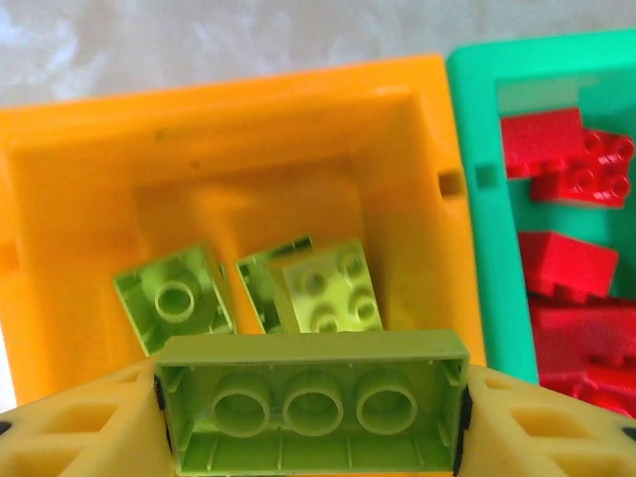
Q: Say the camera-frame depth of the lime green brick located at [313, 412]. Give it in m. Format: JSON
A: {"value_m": 0.082}
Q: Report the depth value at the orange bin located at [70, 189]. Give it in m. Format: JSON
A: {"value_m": 0.112}
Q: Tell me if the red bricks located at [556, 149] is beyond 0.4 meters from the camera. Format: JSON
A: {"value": false}
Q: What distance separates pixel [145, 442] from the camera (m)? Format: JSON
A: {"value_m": 0.073}
